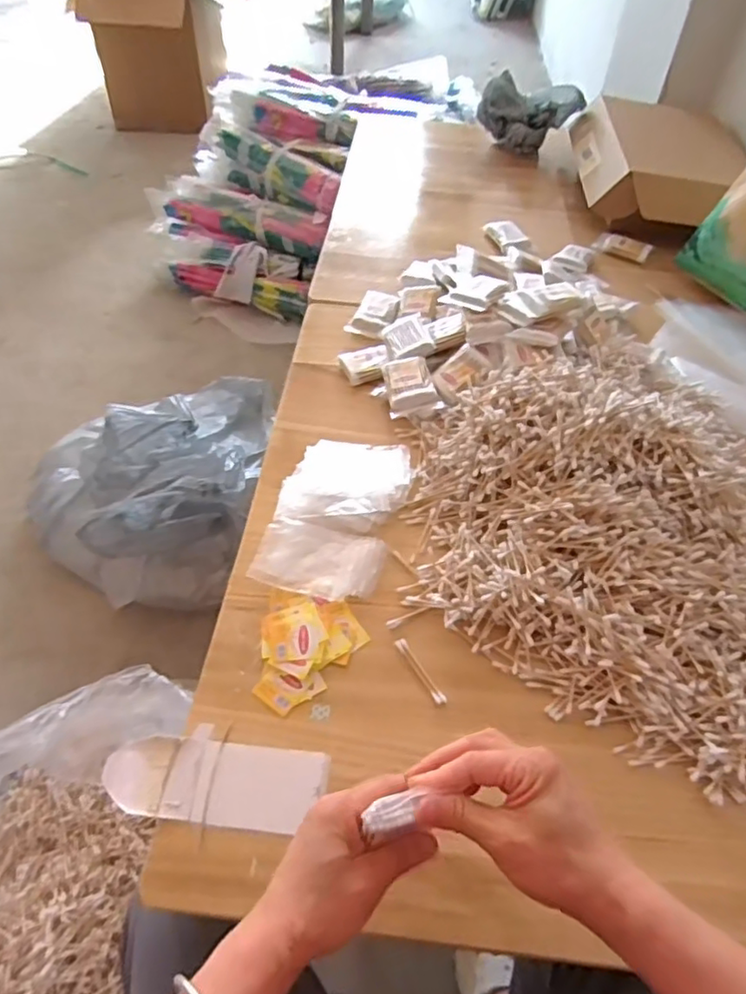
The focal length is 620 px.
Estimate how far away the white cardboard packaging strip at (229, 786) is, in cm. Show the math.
Opposite edges: (106, 760), (323, 792)
Real span ≈ 18.1 cm
Span in pixels = √((323 − 106)² + (792 − 760)²) = 219 px
Depth = focal length × real span ÷ span in pixels = 620 × 18.1 ÷ 219 = 51.2 cm
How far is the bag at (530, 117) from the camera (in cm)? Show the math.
Opposite edges: (485, 86), (583, 108)
Real span ≈ 19.9 cm
Span in pixels = √((583 − 485)² + (108 − 86)²) = 100 px
Depth = focal length × real span ÷ span in pixels = 620 × 19.9 ÷ 100 = 123.4 cm
